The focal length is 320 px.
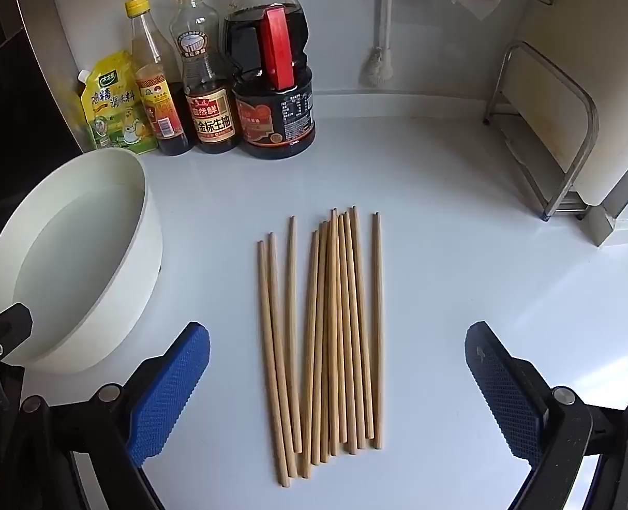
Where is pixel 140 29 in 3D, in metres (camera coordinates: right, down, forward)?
(-0.225, -0.276, 0.279)

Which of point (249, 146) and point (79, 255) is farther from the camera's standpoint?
point (249, 146)

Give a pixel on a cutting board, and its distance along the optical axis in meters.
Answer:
(558,120), 0.267 meters

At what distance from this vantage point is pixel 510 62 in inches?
13.15

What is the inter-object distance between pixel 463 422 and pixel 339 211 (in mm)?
252

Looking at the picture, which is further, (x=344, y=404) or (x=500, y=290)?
(x=500, y=290)

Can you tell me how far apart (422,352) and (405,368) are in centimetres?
2.1

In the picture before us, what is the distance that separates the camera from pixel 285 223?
0.350 meters

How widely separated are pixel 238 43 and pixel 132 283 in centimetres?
26.8

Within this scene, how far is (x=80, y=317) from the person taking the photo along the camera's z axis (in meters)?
0.269

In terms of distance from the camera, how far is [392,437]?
22.1 cm

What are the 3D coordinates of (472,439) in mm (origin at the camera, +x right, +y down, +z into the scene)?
(129, 157, 210)

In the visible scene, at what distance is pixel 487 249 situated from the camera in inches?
12.30

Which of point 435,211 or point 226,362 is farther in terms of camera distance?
point 435,211

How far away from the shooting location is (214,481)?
0.675ft

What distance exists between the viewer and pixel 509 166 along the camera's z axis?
0.385 meters

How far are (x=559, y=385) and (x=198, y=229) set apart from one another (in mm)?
423

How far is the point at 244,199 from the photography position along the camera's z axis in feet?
1.231
